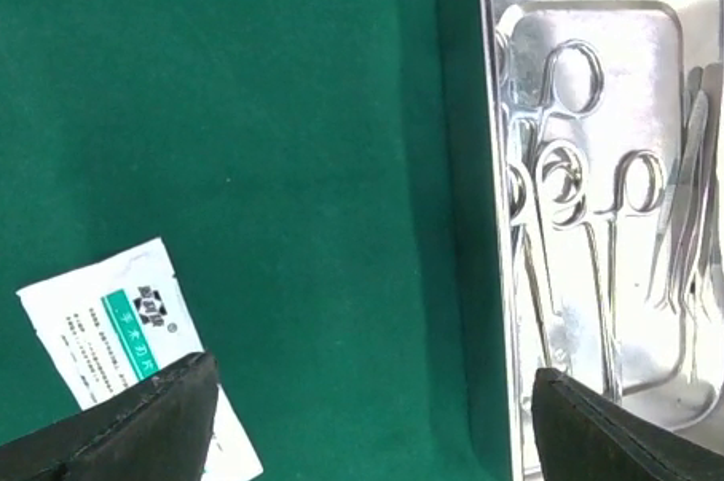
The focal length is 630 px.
distance, fingertips to the shiny steel tray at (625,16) (inches) ... 8.1
